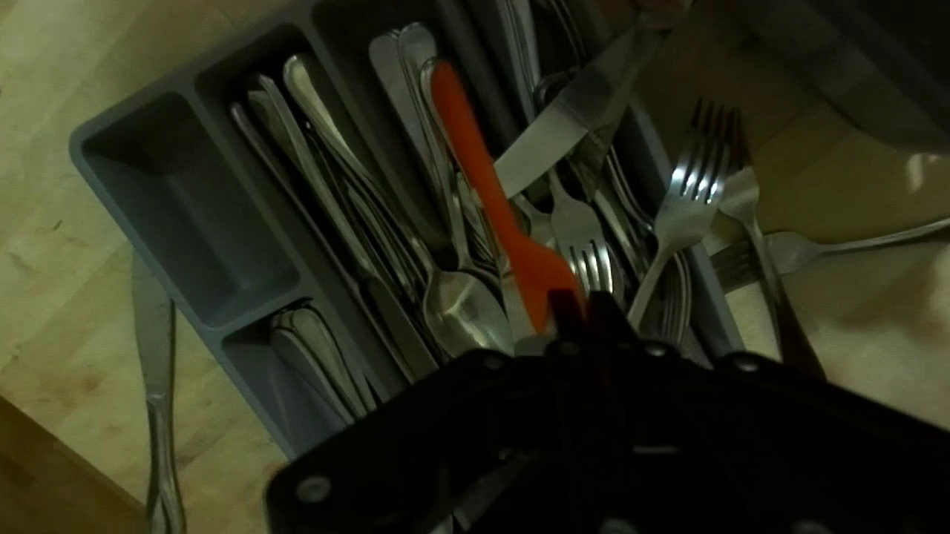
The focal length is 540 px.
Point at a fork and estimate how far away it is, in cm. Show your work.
Location: (694, 193)
Endpoints: (658, 210), (708, 228)
Size in the image = sqrt((708 - 658)**2 + (228 - 210)**2) = 53 px
Real size ~ 2.6 cm
Depth = focal length * real size / size in the image = 540 * 2.6 / 53 = 26.5 cm
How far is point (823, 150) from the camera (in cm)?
30.7
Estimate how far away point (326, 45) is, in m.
0.254
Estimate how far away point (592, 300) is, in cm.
16.0
